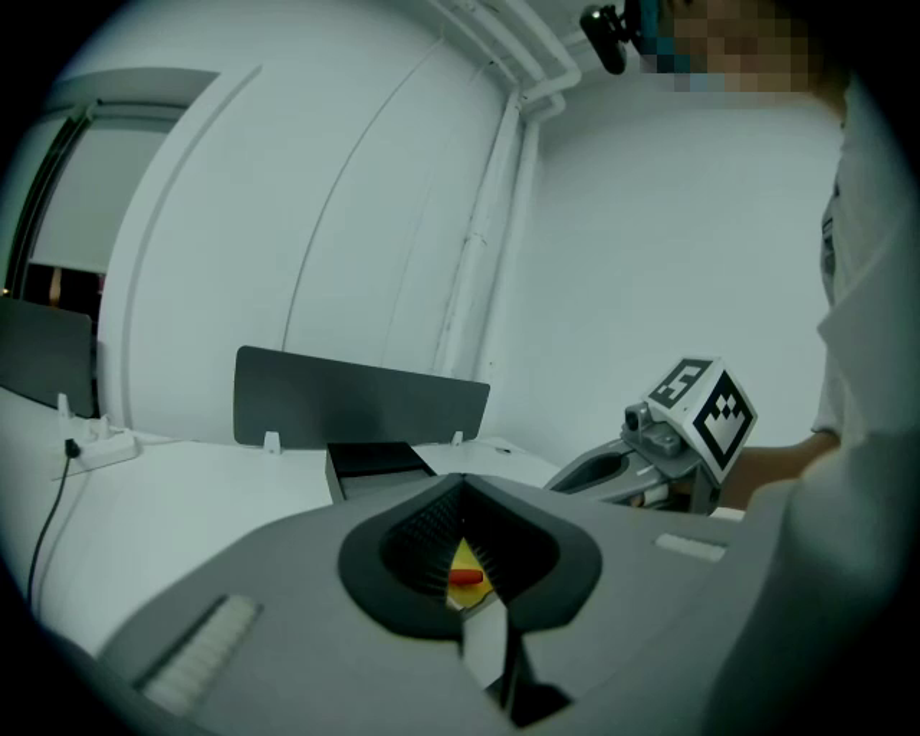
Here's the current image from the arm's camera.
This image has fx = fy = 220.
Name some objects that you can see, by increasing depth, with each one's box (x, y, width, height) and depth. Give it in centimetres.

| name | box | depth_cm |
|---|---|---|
| dark gray desk divider | [234, 346, 256, 102] | 46.7 |
| white pipe | [434, 89, 86, 288] | 76.0 |
| white pipe | [476, 122, 66, 260] | 91.4 |

